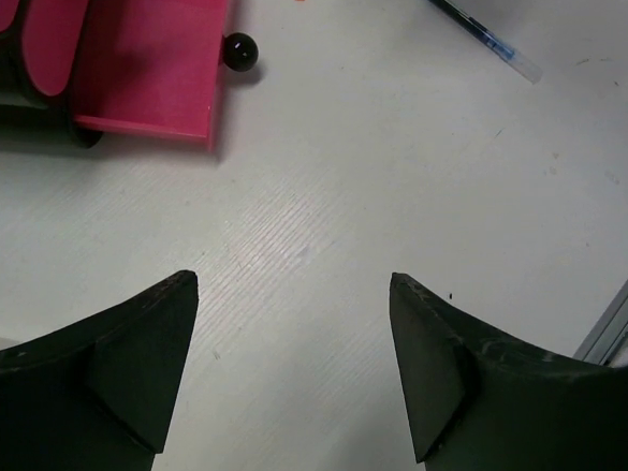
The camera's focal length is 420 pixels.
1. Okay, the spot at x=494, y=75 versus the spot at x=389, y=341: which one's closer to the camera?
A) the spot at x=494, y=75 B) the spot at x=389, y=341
B) the spot at x=389, y=341
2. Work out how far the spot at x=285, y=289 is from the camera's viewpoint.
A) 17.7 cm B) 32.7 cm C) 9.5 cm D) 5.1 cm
B) 32.7 cm
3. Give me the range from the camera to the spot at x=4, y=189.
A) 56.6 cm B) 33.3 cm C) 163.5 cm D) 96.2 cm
B) 33.3 cm
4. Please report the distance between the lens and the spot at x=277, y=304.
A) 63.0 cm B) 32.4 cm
B) 32.4 cm
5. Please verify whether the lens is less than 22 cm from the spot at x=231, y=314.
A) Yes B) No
B) No
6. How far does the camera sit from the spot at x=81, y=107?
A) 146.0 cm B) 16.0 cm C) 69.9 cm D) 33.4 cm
D) 33.4 cm
